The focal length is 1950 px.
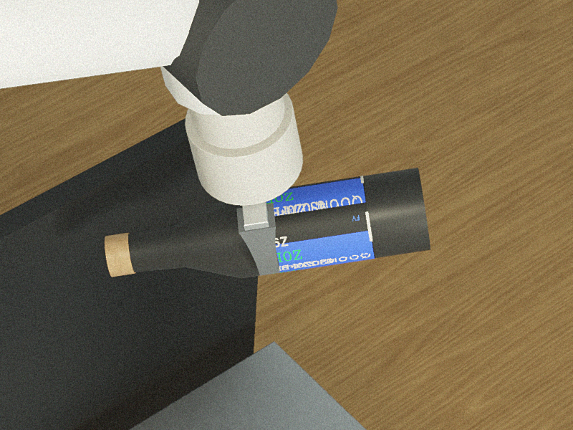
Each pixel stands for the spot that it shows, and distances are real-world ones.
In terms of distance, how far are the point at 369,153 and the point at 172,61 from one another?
62.74 inches

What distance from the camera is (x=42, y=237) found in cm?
144.9

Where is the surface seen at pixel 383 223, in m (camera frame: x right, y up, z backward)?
(0.068, -0.006, -1.377)

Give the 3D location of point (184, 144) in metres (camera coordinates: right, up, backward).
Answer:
(-0.078, 0.054, -1.498)

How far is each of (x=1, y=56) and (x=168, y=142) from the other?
1.448ft

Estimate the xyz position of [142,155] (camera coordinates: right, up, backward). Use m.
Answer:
(-0.110, 0.045, -1.482)

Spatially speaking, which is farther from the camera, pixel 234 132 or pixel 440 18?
pixel 440 18

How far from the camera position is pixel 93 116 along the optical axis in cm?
279.2

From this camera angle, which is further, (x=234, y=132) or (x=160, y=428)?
(x=160, y=428)

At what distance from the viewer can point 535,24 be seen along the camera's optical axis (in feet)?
9.772

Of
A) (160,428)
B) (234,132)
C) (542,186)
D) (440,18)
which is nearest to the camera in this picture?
(234,132)

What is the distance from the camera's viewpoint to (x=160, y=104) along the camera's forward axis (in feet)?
9.236

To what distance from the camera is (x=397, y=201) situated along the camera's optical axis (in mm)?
1377

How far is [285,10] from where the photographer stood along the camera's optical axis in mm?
1183

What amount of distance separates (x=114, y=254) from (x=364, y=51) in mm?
1559

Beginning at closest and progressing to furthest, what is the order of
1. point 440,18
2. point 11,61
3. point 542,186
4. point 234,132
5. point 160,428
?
point 11,61, point 234,132, point 160,428, point 542,186, point 440,18

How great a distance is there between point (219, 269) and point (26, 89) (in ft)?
4.855

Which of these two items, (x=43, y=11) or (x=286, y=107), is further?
(x=286, y=107)

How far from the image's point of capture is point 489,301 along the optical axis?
8.482 ft

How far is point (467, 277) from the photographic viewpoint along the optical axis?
2.613m

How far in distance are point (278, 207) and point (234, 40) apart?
239 millimetres

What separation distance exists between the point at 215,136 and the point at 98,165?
0.210 meters

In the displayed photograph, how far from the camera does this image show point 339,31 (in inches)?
115.94
